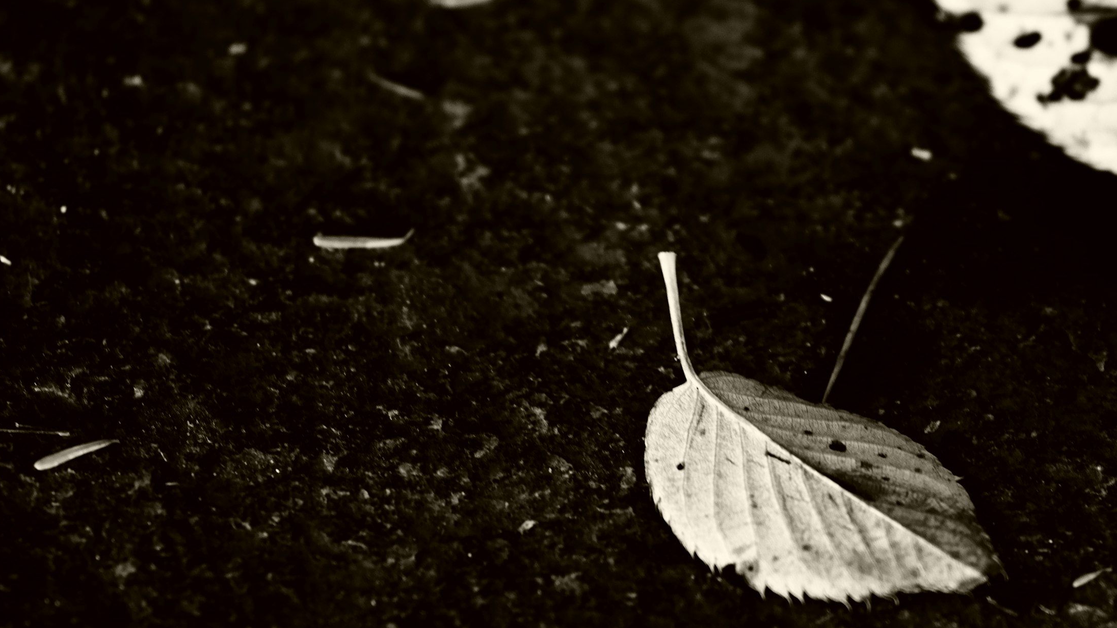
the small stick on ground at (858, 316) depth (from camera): 0.210 m.
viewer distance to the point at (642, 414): 0.203 m.
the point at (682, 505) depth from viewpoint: 0.193 m.
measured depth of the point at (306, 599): 0.190 m.
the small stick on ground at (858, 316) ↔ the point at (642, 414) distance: 0.025 m.
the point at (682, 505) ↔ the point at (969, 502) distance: 0.028 m.
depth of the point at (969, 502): 0.194 m.
